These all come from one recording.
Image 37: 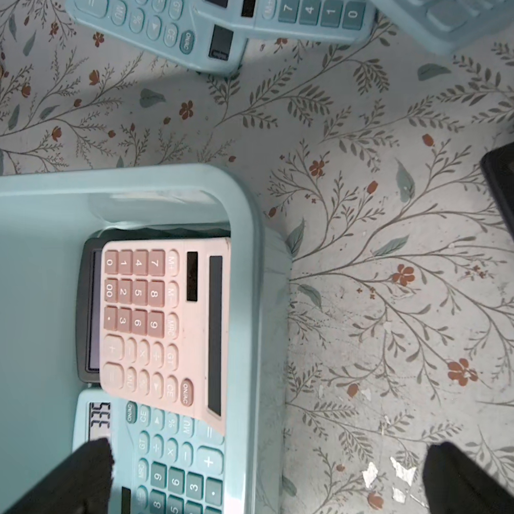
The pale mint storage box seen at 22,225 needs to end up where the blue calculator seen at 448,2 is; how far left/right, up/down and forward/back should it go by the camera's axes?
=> Right: 10.9 inches; up: 4.5 inches; back: 2.0 inches.
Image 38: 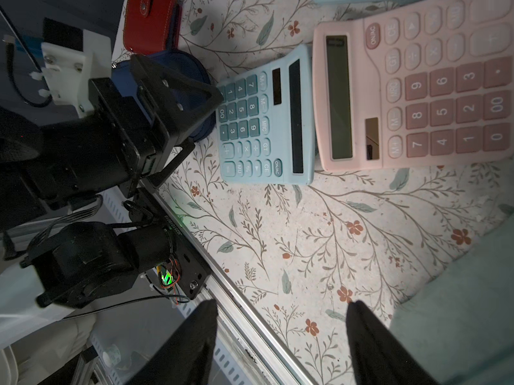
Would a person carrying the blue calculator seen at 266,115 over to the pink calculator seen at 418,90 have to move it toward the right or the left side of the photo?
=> Right.
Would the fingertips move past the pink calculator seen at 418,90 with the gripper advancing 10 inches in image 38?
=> Yes.
